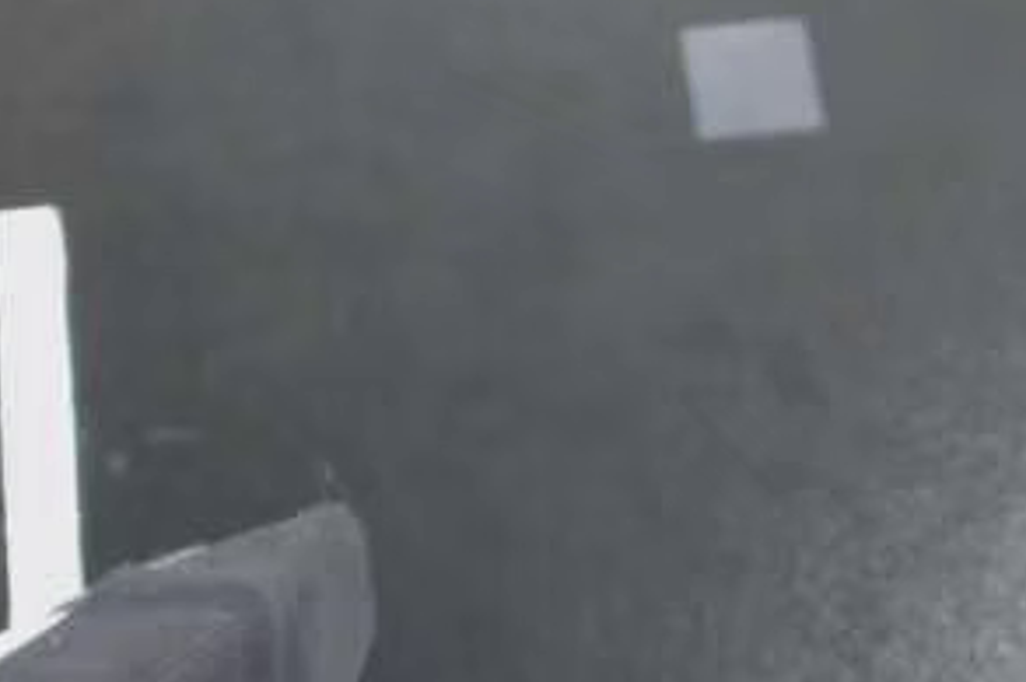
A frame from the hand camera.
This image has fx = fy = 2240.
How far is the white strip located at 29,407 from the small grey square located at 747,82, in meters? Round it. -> 0.11 m
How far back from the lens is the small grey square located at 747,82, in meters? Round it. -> 0.33 m
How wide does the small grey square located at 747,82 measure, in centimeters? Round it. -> 2 cm
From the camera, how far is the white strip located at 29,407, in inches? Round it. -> 12 in
